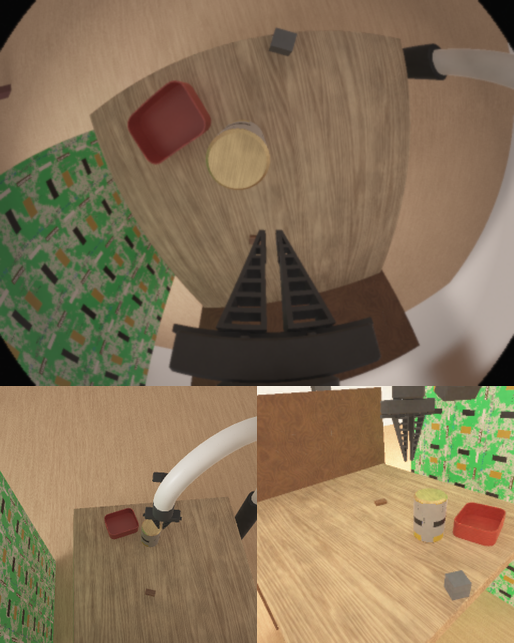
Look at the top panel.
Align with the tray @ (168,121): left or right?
left
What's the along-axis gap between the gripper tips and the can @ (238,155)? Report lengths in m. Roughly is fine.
0.07 m
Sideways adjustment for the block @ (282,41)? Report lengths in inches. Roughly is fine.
1 in right
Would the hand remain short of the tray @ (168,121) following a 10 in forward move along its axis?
no
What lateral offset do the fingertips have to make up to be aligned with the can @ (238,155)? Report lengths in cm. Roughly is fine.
3 cm left
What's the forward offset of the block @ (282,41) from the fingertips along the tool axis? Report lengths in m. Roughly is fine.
0.16 m
